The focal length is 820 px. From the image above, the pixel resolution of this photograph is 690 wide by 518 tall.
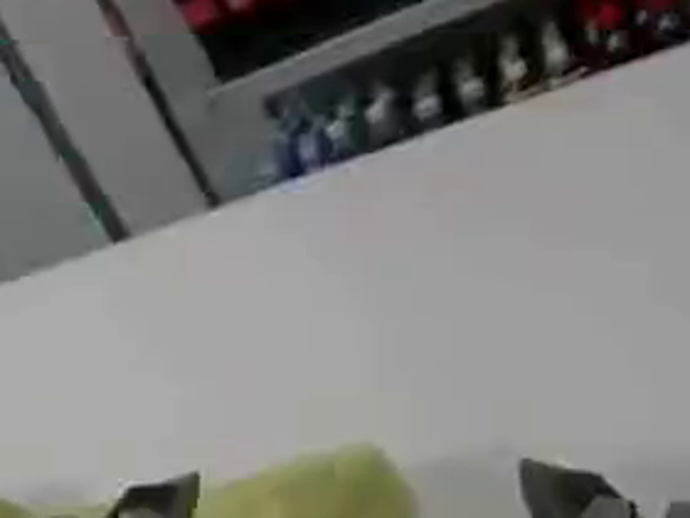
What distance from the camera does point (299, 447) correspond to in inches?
13.68

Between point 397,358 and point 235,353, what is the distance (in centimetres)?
11.1

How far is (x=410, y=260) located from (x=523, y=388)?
143 millimetres

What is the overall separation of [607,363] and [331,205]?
0.932 ft

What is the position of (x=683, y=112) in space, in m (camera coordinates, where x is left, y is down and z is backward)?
(-0.188, -0.081, -0.457)

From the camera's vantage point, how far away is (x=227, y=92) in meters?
1.344

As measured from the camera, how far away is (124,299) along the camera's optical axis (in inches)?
22.94

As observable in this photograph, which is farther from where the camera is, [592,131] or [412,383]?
[592,131]

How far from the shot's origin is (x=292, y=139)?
4.918ft

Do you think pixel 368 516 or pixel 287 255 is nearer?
pixel 368 516

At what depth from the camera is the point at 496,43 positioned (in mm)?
1416

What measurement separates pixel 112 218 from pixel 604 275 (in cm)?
196.2

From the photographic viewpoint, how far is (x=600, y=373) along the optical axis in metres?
0.308

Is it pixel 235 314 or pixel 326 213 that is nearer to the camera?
pixel 235 314

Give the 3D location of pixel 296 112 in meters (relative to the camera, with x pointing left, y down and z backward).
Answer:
(0.091, -0.274, -1.567)

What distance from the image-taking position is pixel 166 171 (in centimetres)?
208.7

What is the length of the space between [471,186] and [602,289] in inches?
6.19

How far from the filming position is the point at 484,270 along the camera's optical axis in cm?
40.8

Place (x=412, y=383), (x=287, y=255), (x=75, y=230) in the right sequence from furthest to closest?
(x=75, y=230), (x=287, y=255), (x=412, y=383)

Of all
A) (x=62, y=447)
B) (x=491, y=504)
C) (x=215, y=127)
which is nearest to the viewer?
(x=491, y=504)

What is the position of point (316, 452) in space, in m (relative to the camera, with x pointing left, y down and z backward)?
(0.012, 0.081, -0.339)

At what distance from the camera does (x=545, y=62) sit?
1273mm

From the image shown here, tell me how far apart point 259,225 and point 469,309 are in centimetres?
24.2
